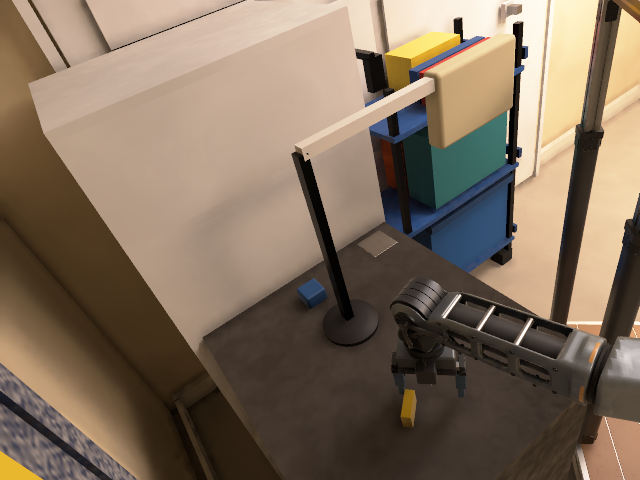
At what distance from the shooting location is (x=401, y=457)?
0.747 metres

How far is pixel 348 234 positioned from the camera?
1199 millimetres

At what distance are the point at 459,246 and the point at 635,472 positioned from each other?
0.958 meters

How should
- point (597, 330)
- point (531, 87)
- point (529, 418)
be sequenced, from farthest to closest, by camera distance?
point (531, 87) > point (597, 330) > point (529, 418)

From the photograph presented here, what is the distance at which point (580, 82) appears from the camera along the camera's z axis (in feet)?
8.584

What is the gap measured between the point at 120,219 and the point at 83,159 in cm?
13.2

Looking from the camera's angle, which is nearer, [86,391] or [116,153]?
[116,153]

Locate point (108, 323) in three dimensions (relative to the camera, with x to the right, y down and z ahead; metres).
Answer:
(-0.782, 0.309, 1.602)

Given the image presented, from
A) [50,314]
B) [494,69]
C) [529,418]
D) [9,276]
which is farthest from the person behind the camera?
[50,314]

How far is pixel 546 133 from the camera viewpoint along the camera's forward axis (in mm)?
2653

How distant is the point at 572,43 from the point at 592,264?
1270 mm

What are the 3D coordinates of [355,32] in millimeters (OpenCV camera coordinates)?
(125, -733, 1531)

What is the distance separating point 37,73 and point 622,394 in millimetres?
1435

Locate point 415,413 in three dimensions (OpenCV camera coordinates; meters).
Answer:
(0.176, 0.320, 0.801)

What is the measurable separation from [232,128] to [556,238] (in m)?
1.929

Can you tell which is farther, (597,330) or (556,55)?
(556,55)

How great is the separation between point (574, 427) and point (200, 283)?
86.7 cm

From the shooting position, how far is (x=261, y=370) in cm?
95.6

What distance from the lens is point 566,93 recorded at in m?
2.585

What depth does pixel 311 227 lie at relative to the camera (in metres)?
1.114

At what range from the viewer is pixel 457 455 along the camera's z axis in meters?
0.729

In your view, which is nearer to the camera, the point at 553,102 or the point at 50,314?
the point at 50,314

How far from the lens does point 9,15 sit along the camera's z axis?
3.579ft
